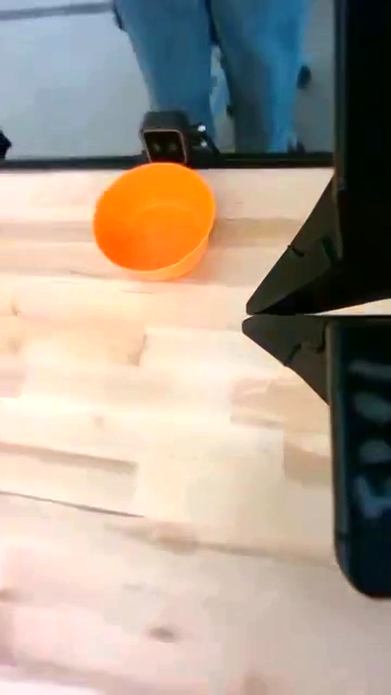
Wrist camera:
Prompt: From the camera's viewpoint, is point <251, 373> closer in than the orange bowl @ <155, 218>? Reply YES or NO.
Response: YES

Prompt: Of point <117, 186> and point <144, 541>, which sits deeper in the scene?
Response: point <117, 186>

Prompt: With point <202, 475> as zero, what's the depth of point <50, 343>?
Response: roughly 5.6 centimeters

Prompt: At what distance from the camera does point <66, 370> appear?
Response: roughly 35.3 centimeters

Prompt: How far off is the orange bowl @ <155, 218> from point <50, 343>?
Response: roughly 17.3 centimeters

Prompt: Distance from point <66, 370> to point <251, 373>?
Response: roughly 18.3 centimeters

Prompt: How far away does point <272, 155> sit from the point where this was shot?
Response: roughly 38.1 centimeters

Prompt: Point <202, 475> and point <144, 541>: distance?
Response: roughly 7.4 centimeters

